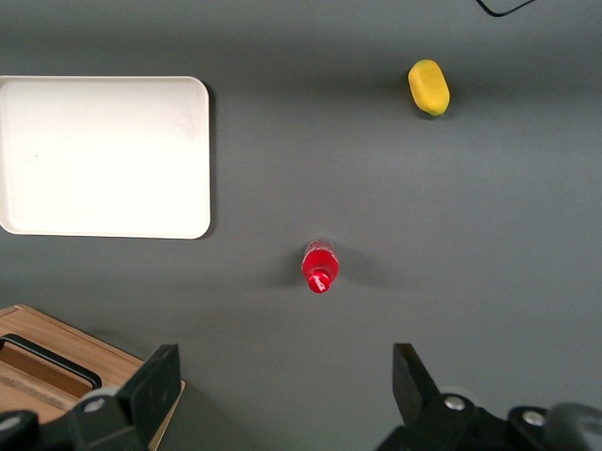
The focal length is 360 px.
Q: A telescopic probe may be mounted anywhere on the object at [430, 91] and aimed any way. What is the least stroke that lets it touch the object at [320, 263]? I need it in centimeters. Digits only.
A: 24.8
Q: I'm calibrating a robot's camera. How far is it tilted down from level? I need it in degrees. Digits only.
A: 82
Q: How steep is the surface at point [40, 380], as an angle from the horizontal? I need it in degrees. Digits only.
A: 82
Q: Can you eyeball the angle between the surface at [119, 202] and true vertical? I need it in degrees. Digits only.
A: 90
